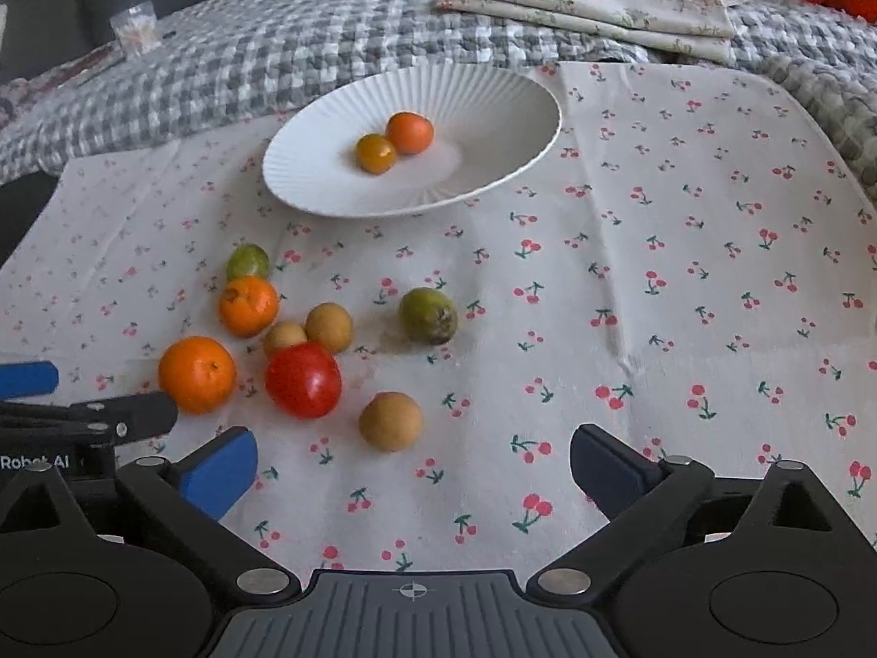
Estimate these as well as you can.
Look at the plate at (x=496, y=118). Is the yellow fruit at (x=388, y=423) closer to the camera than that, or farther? Closer
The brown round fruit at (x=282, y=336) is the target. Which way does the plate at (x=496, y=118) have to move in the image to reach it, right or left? Left
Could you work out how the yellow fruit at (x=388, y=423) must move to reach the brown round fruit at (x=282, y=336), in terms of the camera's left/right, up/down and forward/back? Left 6 centimetres, up 3 centimetres and forward 4 centimetres
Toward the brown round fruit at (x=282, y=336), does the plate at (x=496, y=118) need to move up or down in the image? Down
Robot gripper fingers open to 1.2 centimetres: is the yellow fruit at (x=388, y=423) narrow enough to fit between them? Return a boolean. False
